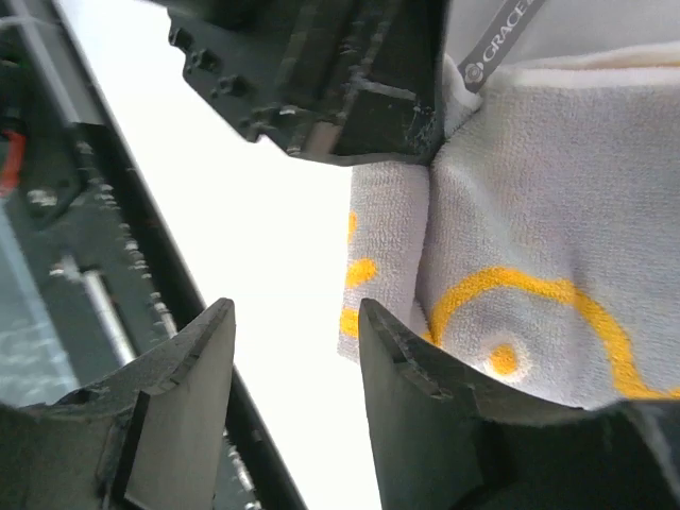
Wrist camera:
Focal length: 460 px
What's the remaining forward stroke to the grey label?
8.7 cm
what's the side-to-side gap from the fingers to the towel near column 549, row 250
9.6 cm right
What's the range from the camera to the towel?
17.3 cm
